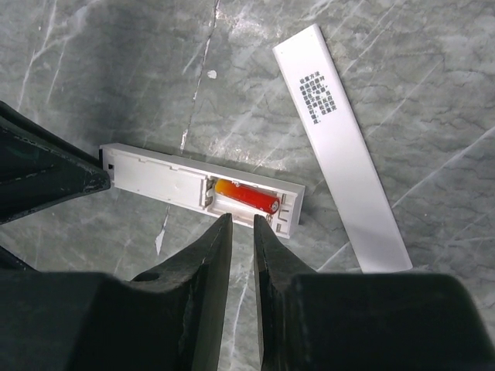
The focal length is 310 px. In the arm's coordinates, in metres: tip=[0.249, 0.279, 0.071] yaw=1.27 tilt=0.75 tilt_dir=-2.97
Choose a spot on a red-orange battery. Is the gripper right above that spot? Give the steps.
Red-orange battery: at (246, 195)
Spot straight below the gripper: (267, 203)
Error right in the image ~ -0.014 m
Error up in the image ~ 0.004 m
Image right, in the arm's axes = (cos(yaw), sin(yaw)) = (cos(1.27), sin(1.27)) = (0.296, 0.955)
Image up, in the arm's axes = (-sin(yaw), cos(yaw)) = (-0.955, 0.296)
Move = error right * image right + error up * image up = -0.014 * (0.296, 0.955) + 0.004 * (-0.955, 0.296) = (-0.008, -0.012) m
Goal = tip + move = (0.249, 0.279) + (-0.008, -0.012) = (0.241, 0.267) m
Distance to move = sqrt((-0.008)**2 + (-0.012)**2) = 0.014 m
Lined up (within 0.02 m)? 0.014 < 0.02, so yes
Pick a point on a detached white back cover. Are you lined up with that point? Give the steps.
Detached white back cover: at (303, 57)
Spot straight below the gripper: (267, 203)
Error right in the image ~ 0.014 m
Error up in the image ~ 0.083 m
Image right, in the arm's axes = (cos(yaw), sin(yaw)) = (cos(1.27), sin(1.27)) = (0.296, 0.955)
Image up, in the arm's axes = (-sin(yaw), cos(yaw)) = (-0.955, 0.296)
Move = error right * image right + error up * image up = 0.014 * (0.296, 0.955) + 0.083 * (-0.955, 0.296) = (-0.075, 0.038) m
Goal = tip + move = (0.249, 0.279) + (-0.075, 0.038) = (0.174, 0.317) m
Distance to move = sqrt((-0.075)**2 + 0.038**2) = 0.084 m
Lined up (within 0.02 m)? 0.084 >= 0.02, so no
